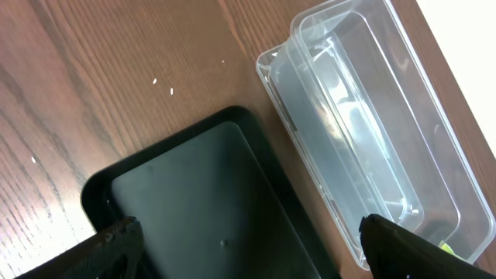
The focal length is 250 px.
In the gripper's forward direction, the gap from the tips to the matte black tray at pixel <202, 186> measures 0.168 metres.
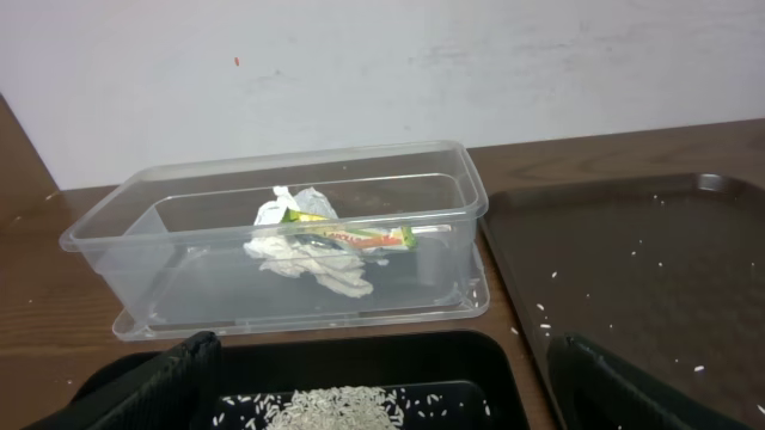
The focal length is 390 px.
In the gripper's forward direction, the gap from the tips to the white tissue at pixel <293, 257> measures 0.173 metres.
